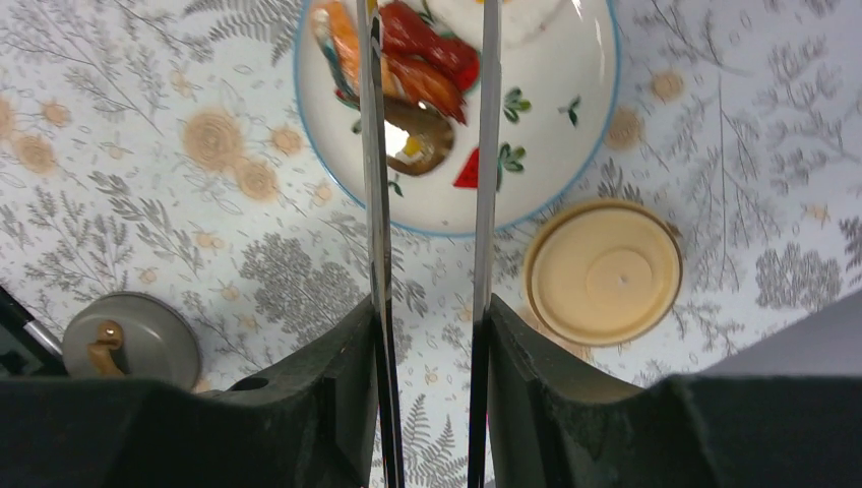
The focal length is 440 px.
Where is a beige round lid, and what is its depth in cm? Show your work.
Location: (603, 264)
Opposite edges: (527, 292), (679, 253)
Apparent size = sqrt((679 - 527)^2 + (292 - 253)^2) = 157 px
True size ≈ 11.0 cm
Distance from the camera = focal length * true size / apparent size = 440 * 11.0 / 157 = 30.8 cm
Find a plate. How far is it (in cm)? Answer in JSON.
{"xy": [561, 66], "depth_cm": 28.2}
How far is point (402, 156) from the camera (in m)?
0.301
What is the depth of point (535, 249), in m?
0.320
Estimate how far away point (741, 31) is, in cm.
27.8
